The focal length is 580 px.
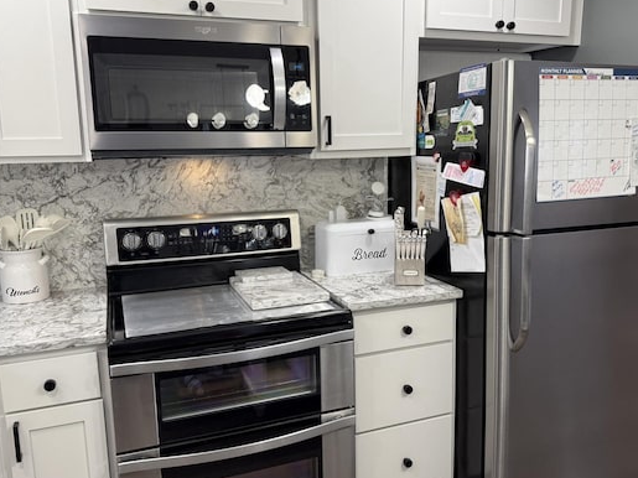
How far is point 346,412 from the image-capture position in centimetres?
200

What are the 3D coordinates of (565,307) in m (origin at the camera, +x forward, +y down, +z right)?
(2.02, 0.25, 0.88)

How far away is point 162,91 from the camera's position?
193 centimetres

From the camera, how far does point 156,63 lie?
191 centimetres

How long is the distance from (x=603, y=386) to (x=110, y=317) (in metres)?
1.81

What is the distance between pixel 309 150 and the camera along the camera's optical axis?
2.18 m

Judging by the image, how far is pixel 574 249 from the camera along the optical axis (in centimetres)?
199

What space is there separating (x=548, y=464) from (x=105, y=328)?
1652 millimetres

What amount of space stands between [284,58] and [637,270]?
59.7 inches

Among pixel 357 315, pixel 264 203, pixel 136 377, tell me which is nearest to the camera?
pixel 136 377

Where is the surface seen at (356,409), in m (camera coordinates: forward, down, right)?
(2.09, 0.62, 0.14)

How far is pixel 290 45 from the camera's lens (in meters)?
2.05

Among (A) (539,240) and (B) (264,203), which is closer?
(A) (539,240)

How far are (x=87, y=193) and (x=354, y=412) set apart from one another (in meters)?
1.32

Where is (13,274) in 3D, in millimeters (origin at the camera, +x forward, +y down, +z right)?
(2098, 126, -1091)

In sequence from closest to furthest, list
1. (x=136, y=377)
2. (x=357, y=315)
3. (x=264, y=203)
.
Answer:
(x=136, y=377) → (x=357, y=315) → (x=264, y=203)

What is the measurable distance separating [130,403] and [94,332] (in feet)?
0.80

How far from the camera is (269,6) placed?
203cm

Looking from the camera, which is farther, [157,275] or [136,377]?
[157,275]

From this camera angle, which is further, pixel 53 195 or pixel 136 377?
pixel 53 195

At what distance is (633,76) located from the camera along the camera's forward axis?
6.48ft

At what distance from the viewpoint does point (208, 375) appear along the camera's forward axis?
181 cm

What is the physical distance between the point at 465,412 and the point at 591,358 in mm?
516
